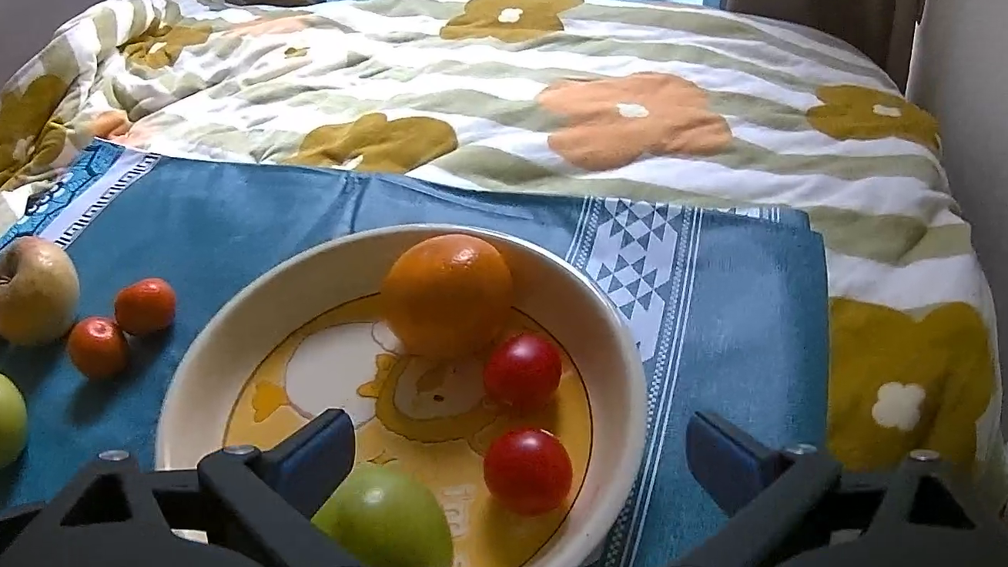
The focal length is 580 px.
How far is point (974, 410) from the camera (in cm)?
39.6
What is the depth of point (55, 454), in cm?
23.1
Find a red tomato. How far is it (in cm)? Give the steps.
Position in the image: (527, 469)
Edges: (483, 472), (572, 472)
Apparent size = 572 - 483 = 89 px
Actual size ~ 3.2 cm
Distance from the camera = focal length * actual size / apparent size = 580 * 3.2 / 89 = 20.9 cm
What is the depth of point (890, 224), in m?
0.559
